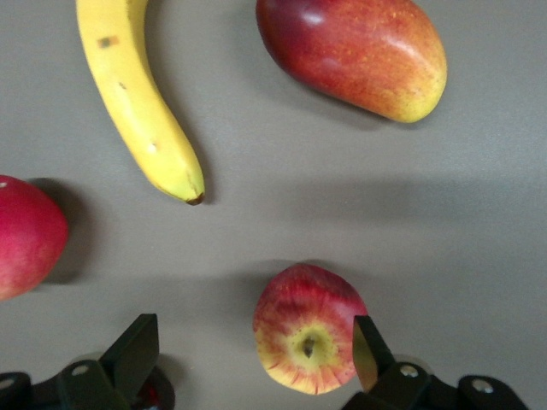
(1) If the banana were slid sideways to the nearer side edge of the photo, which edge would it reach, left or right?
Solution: left
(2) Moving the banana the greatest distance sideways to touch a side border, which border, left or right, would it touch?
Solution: right
